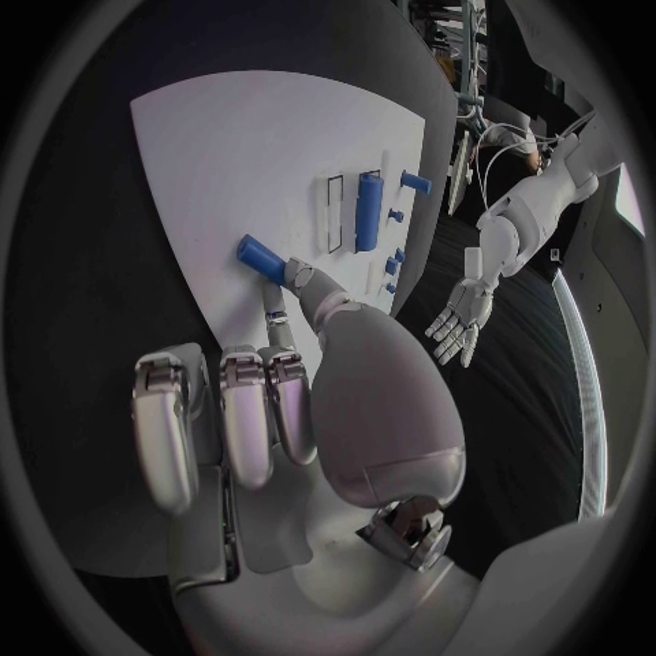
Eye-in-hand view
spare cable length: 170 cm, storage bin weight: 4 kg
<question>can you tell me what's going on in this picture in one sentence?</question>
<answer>a robot hand is pinching a blue cylinder over a pale work surface with other blue pieces on it, while another robot arm hangs off to the right.</answer>
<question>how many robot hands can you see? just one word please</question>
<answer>two</answer>
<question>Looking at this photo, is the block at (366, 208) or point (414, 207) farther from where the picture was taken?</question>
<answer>Point (414, 207).</answer>
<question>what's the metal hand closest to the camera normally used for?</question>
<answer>gripping and handling objects</answer>
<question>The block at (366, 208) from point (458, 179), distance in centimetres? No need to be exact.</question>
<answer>146 cm.</answer>
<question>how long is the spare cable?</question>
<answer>170 cm</answer>
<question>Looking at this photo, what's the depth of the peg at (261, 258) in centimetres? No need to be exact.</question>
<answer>12 cm.</answer>
